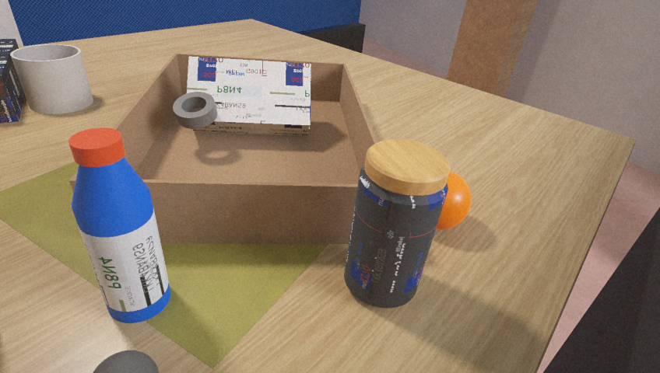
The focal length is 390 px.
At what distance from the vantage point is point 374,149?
30.8 cm

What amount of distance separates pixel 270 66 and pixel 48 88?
0.339m

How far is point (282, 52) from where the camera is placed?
1.000 metres

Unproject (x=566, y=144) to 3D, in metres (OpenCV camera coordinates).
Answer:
(0.416, -0.075, 0.689)

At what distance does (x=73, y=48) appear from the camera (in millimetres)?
634

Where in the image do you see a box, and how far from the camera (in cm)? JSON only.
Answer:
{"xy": [254, 95], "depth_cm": 55.8}

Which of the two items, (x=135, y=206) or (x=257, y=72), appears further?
(x=257, y=72)

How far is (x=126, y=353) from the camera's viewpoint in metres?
0.258

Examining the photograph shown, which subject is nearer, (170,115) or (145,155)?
(145,155)

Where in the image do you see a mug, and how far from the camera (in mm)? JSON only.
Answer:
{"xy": [53, 78], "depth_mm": 584}

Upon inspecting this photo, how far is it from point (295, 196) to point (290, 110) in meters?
0.218

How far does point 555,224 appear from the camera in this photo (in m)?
0.486

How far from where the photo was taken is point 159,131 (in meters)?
0.585

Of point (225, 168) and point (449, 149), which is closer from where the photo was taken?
point (225, 168)

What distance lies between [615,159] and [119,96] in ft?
2.809

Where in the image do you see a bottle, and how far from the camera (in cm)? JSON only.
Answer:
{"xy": [118, 227], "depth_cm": 26.6}

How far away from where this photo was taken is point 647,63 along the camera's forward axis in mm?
2114

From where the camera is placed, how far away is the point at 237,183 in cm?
36.8

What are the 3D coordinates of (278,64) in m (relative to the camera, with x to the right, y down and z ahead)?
(-0.075, -0.179, 0.569)

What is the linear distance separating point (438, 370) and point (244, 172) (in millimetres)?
330
